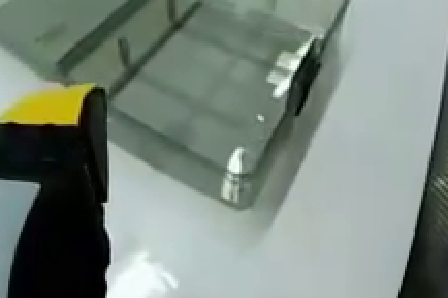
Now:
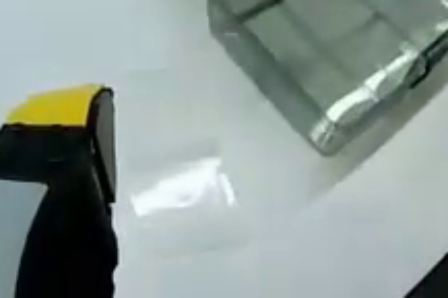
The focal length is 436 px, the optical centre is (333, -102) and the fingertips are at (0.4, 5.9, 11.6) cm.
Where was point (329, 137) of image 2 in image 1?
[239, 190]
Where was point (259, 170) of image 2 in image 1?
[186, 246]
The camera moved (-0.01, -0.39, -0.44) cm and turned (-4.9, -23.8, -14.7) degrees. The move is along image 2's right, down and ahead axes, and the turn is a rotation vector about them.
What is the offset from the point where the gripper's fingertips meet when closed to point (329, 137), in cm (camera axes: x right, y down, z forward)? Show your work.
Same point in image 1: (239, 190)
Lens distortion: too large to triangulate
Estimated depth ≈ 19.4 cm
Right of the camera ≈ -0.2 cm
Down from the camera ≈ 11.9 cm
From the fingertips = (right, down, depth) - fingertips = (-0.2, 11.9, 19.4) - (0.4, 5.9, 11.6) = (-0.6, 6.0, 7.8) cm
Would the fingertips close on that exact spot? no
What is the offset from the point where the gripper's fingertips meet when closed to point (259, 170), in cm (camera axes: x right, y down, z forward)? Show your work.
Same point in image 1: (186, 246)
Lens distortion: too large to triangulate
Estimated depth ≈ 19.2 cm
Right of the camera ≈ -3.9 cm
Down from the camera ≈ 14.1 cm
From the fingertips = (right, down, depth) - fingertips = (-3.9, 14.1, 19.2) - (0.4, 5.9, 11.6) = (-4.3, 8.2, 7.6) cm
Would the fingertips close on that exact spot? no
